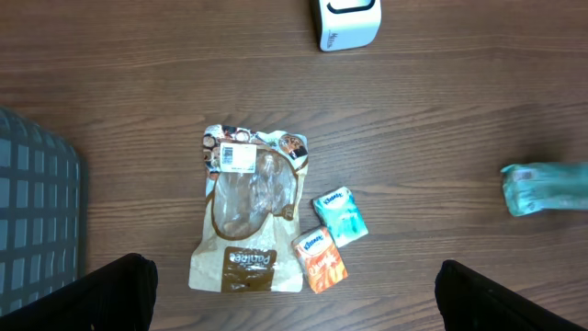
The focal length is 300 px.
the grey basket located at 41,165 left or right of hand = left
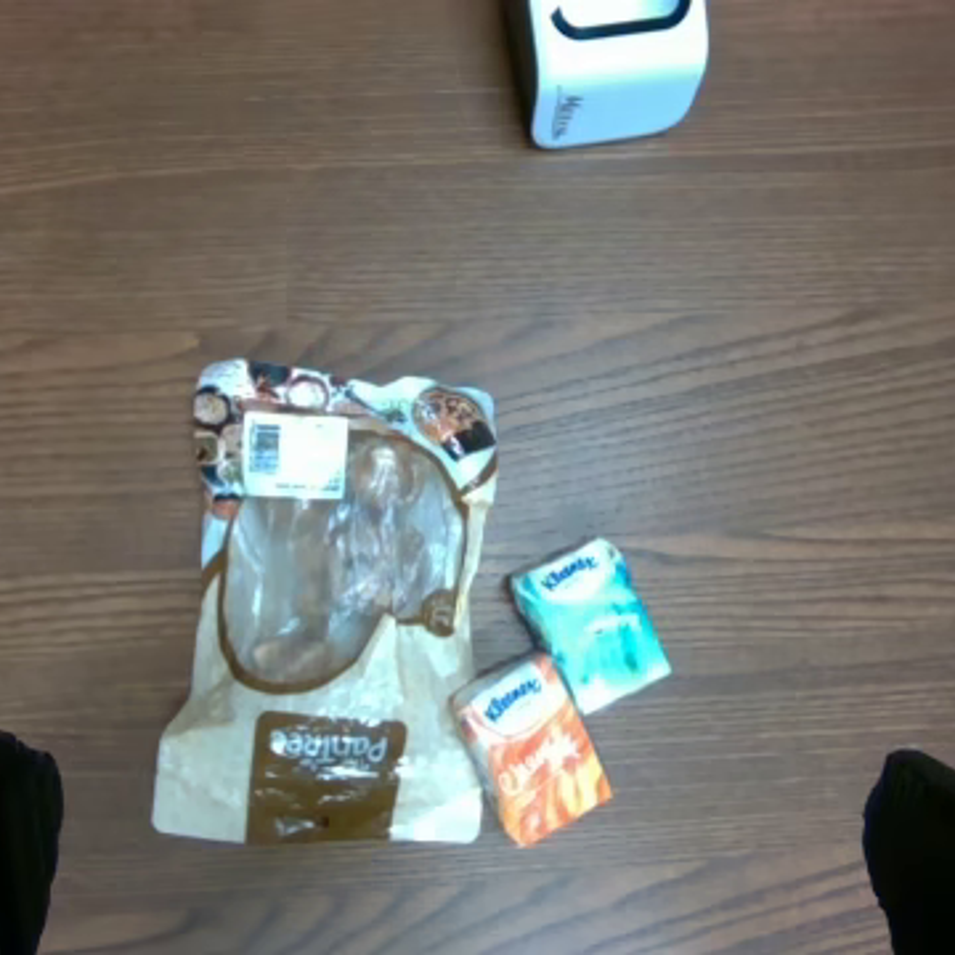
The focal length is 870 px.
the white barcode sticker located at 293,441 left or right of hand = left
